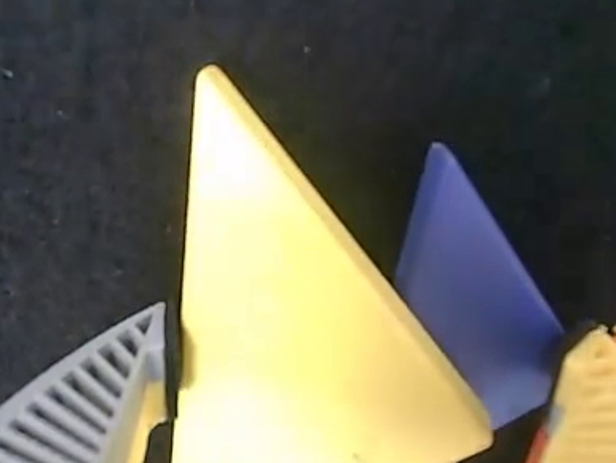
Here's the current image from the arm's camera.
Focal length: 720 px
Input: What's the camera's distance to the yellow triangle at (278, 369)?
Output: 107 mm
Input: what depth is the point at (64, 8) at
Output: 92 mm
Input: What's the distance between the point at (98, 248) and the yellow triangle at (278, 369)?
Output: 32 mm
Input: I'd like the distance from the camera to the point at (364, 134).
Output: 106 mm
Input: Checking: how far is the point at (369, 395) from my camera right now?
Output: 106 mm
